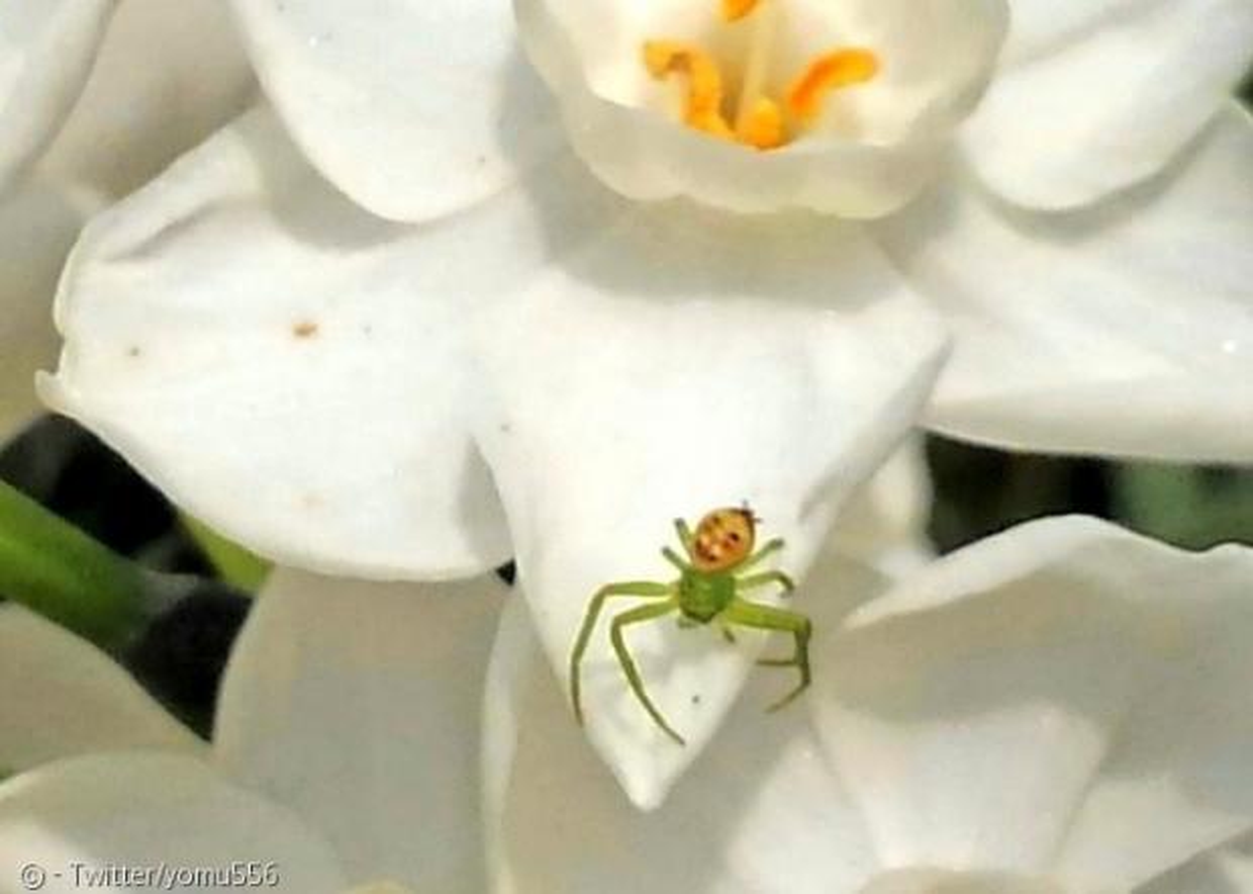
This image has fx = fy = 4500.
Does the white petal at (690, 429) measure less than 1 inch from side to side? Reply YES or NO.
Answer: YES.
Work out how far the orange stamen at (829, 79) is from the camera's viewpoint.
Answer: Approximately 4.9 inches.
